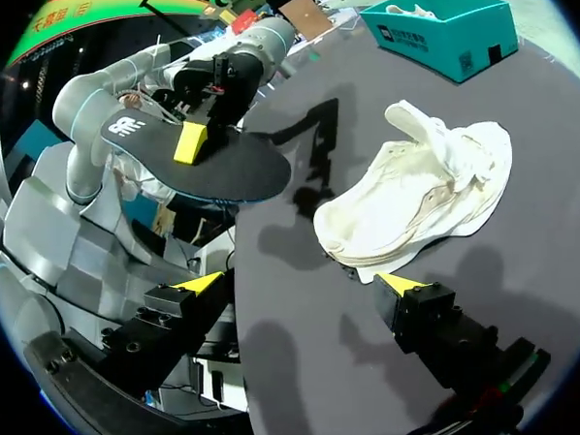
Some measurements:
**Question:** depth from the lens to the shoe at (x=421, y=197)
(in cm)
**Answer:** 14.2cm

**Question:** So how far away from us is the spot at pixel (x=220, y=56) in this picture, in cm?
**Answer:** 15.7cm

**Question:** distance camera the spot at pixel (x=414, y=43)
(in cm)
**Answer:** 26.5cm

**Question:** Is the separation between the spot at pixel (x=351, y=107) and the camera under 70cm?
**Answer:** yes

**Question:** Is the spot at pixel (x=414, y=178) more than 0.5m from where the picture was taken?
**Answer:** no

